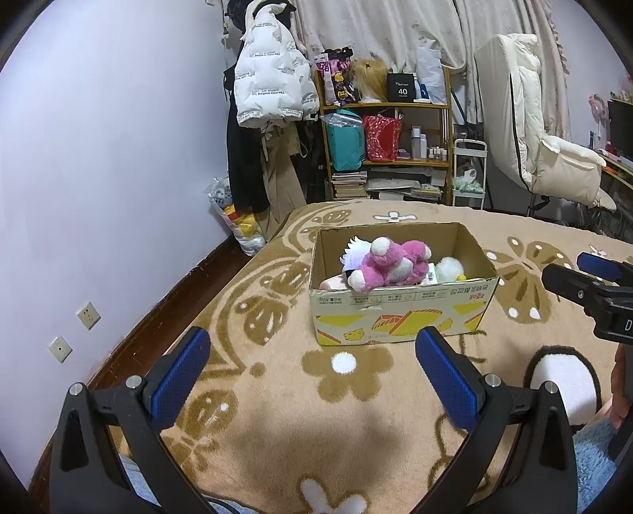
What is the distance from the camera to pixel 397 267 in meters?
0.25

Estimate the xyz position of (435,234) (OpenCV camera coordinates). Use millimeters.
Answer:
(202, -40, 368)

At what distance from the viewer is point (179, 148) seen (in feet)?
3.25

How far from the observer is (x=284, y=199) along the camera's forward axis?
1313mm

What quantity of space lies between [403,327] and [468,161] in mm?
1346

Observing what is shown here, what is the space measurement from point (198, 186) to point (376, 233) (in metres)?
1.10

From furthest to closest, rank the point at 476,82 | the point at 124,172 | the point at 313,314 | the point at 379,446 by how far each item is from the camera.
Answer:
the point at 476,82
the point at 124,172
the point at 313,314
the point at 379,446

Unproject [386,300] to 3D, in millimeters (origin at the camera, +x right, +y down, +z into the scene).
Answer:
(83, 48, 266)

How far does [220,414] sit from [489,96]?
151.3cm

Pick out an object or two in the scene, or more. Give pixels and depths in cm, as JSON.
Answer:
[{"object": "tan flower-pattern blanket", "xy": [277, 415], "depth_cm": 24.3}]

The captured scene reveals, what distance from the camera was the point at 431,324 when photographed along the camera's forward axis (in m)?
0.29

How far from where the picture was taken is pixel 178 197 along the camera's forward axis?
105.4 cm

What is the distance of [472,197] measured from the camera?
1084 millimetres

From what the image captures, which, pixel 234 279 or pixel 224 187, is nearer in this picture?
pixel 234 279

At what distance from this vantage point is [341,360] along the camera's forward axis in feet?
1.00

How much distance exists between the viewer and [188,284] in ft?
3.81

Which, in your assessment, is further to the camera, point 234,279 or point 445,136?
point 445,136

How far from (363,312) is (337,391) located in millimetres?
103
